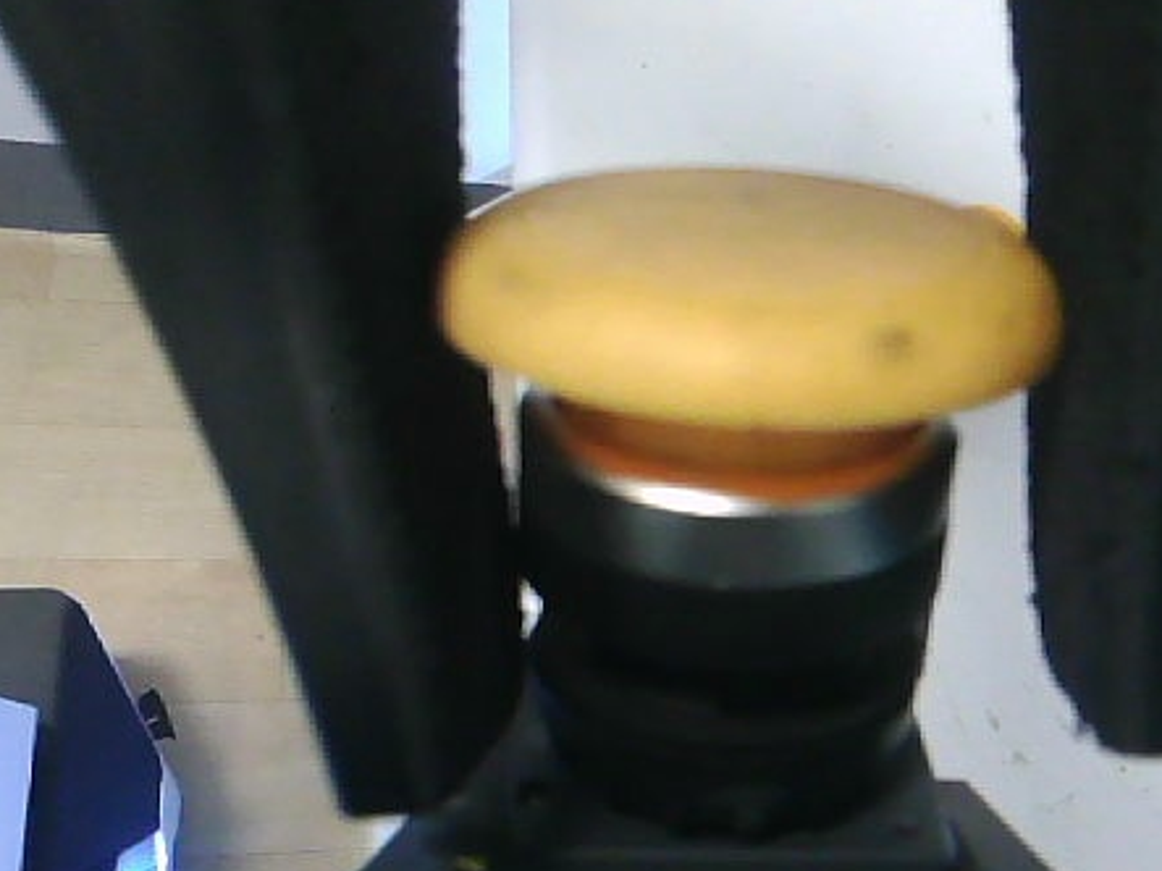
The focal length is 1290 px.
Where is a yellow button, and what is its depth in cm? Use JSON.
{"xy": [704, 297], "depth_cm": 6.8}
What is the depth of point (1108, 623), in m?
0.08
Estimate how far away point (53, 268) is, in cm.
119.2
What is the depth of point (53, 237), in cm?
120.0
